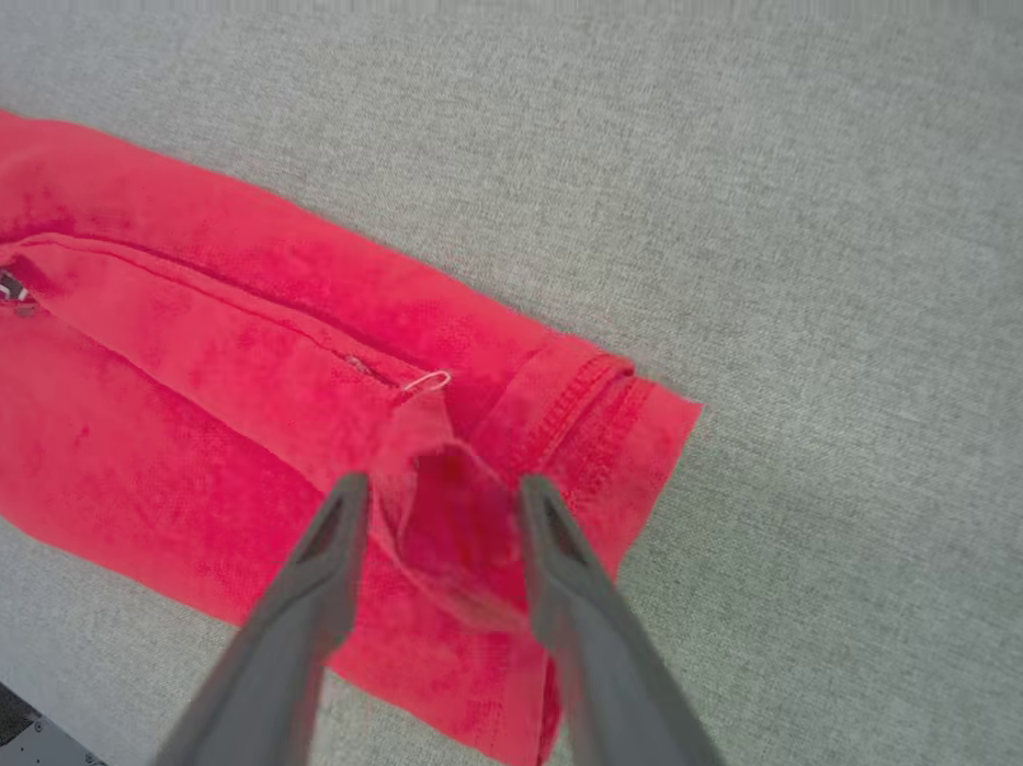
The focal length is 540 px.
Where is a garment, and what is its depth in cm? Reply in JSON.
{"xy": [214, 354], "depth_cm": 17.2}
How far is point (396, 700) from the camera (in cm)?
16.0
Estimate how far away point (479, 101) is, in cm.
17.8
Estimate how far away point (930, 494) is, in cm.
13.6
